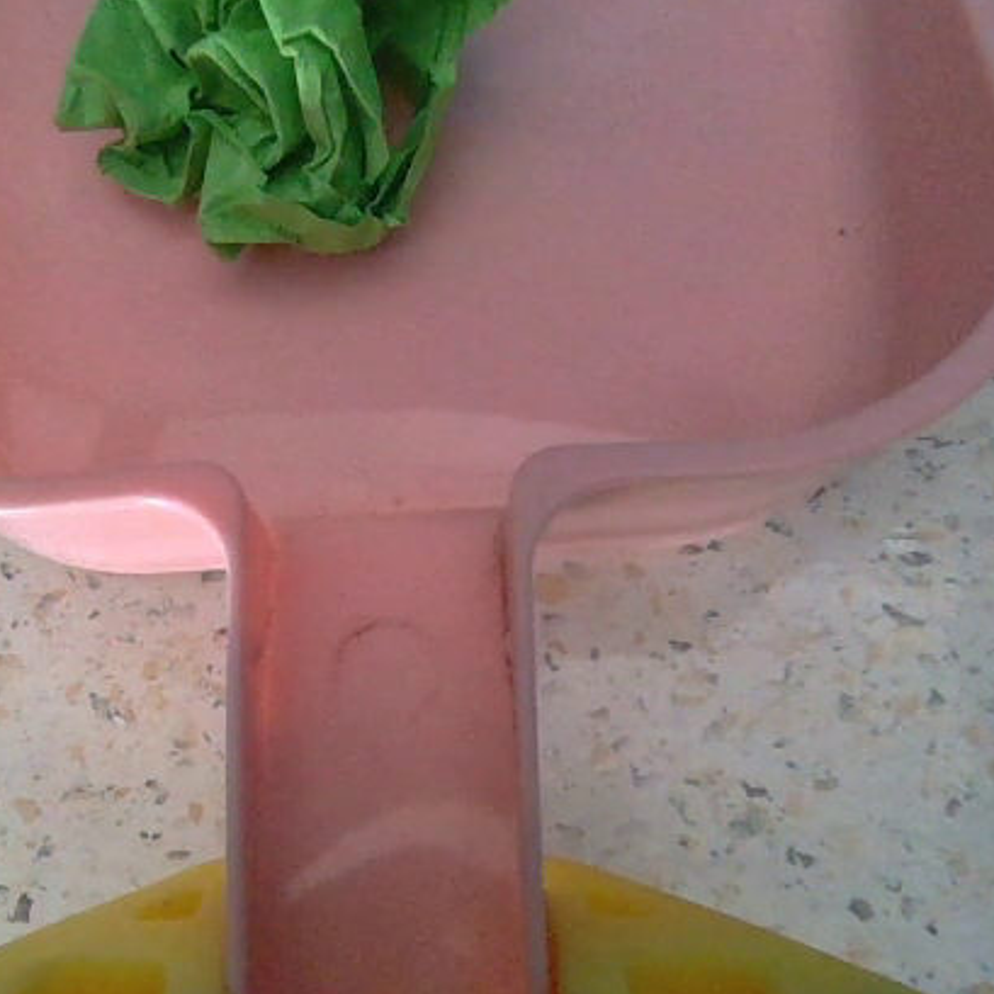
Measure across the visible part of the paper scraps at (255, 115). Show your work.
Actual span ≈ 5.4 cm
Endpoints: (57, 115), (441, 115)
Span in pixels = 441 − 57 = 384 px
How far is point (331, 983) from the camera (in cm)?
7.8
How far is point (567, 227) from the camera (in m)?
0.131
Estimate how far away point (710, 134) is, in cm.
13.3
